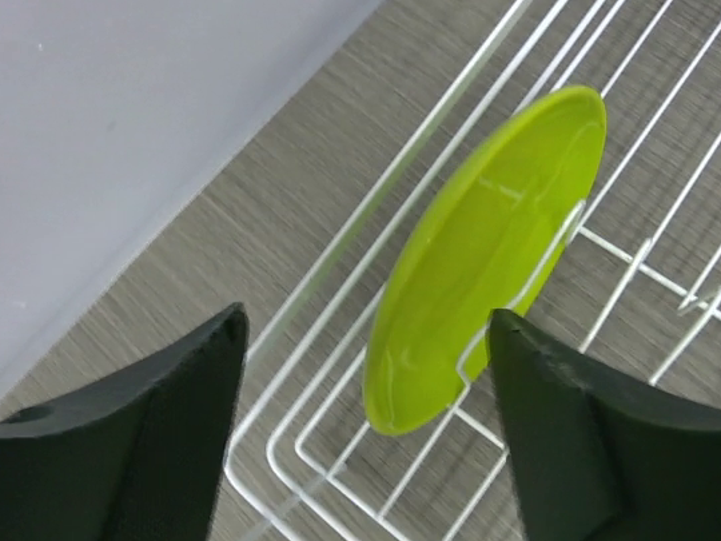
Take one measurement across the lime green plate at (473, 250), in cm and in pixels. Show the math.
Actual size ≈ 12.7 cm
Edges: (368, 417), (581, 87)
Size in the image = √((581 − 368)² + (417 − 87)²) = 393 px
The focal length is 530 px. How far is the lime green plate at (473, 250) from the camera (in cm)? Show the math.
Distance from the camera = focal length × actual size ÷ size in the image = 530 × 12.7 ÷ 393 = 17.1 cm
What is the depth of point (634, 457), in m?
0.069
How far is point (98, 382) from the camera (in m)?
0.091
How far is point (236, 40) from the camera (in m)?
0.289
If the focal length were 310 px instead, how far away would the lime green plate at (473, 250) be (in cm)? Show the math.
Distance from the camera = focal length × actual size ÷ size in the image = 310 × 12.7 ÷ 393 = 10.0 cm
